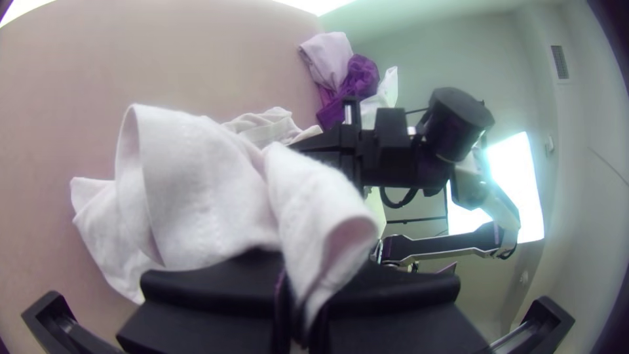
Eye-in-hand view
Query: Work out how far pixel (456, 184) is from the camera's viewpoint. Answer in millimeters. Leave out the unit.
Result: 210
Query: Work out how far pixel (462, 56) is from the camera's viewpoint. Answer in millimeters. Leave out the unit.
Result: 1231
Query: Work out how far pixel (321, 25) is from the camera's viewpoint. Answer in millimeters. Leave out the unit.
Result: 583
